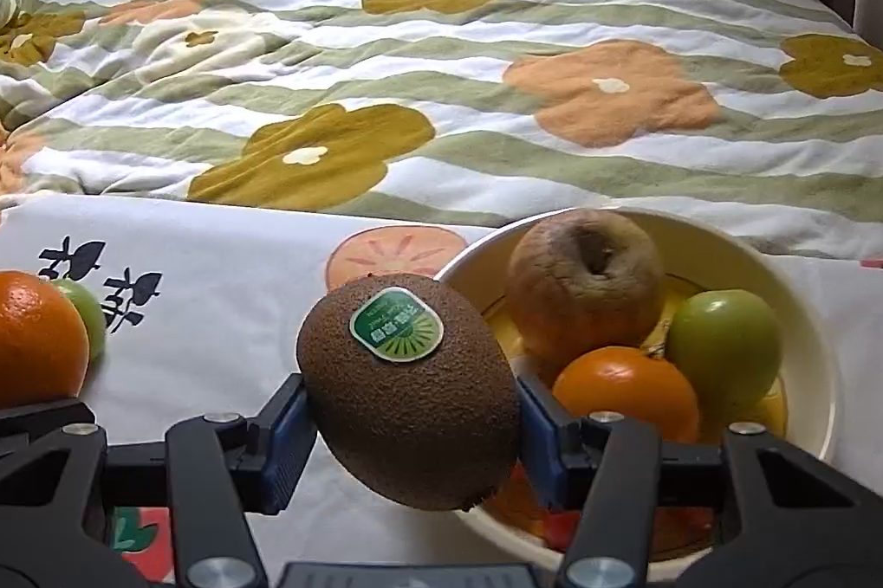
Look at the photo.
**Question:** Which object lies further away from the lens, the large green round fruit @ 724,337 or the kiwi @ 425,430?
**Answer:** large green round fruit

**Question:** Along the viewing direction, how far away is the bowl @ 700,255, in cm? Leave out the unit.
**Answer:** 31.3

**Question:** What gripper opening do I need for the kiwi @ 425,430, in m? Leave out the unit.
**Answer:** 0.040

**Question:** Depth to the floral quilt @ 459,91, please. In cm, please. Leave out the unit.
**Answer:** 84.6

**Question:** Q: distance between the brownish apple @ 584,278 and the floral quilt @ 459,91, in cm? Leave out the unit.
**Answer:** 62.2

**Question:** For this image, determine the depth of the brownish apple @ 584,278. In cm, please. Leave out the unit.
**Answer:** 26.0

